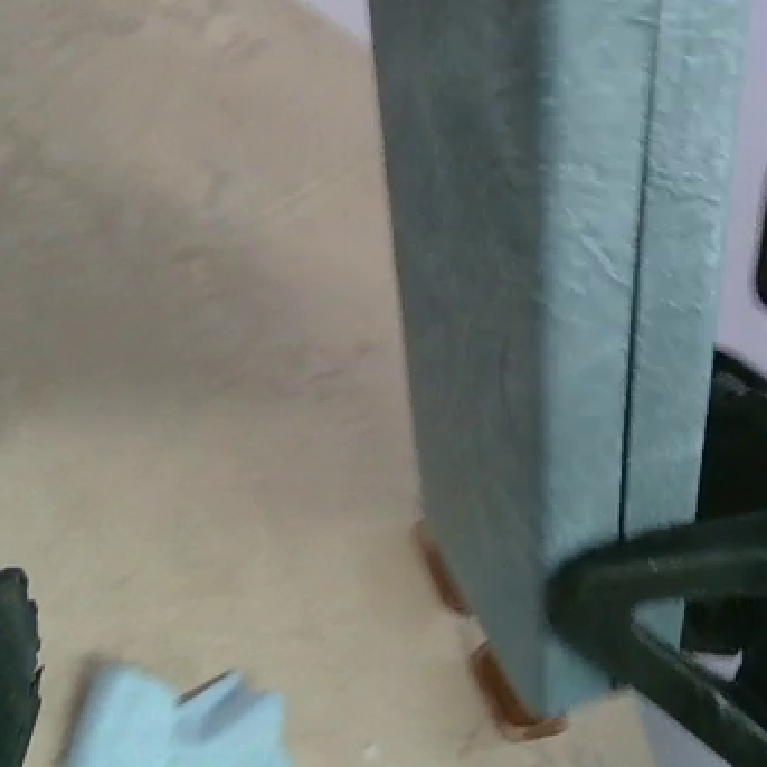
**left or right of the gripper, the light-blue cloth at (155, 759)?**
Left.

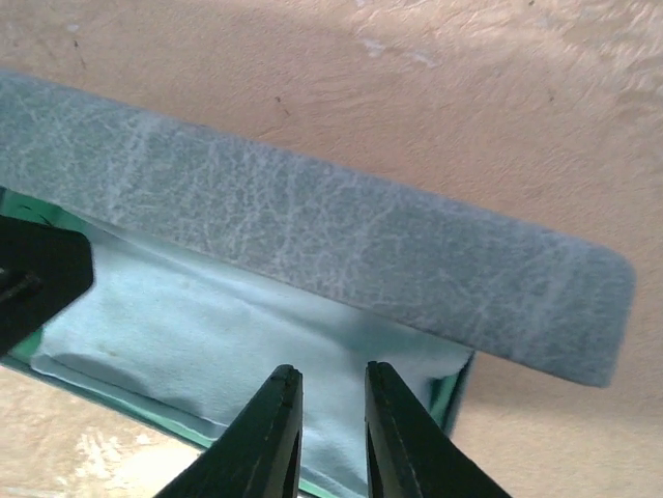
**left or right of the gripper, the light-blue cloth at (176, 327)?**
Left.

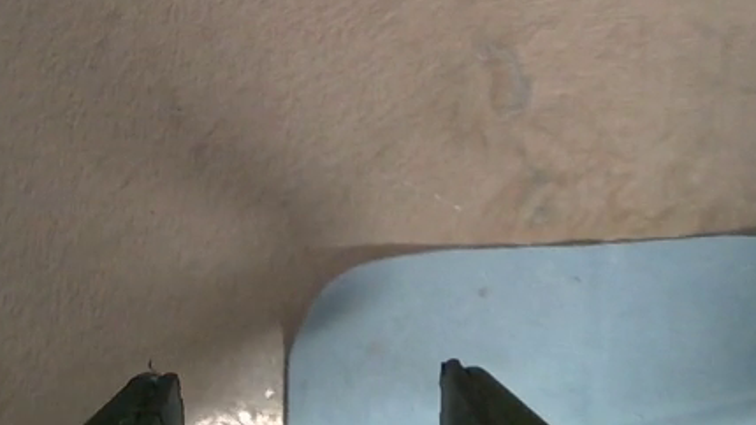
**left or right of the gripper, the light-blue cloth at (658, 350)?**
Right.

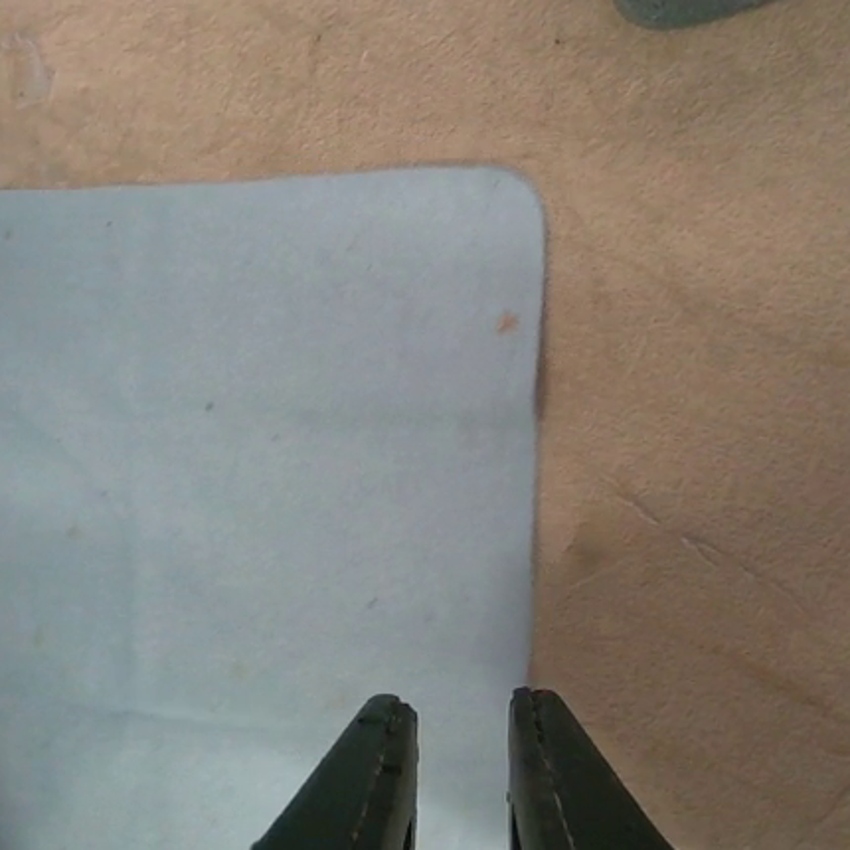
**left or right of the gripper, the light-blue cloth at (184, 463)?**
Left.

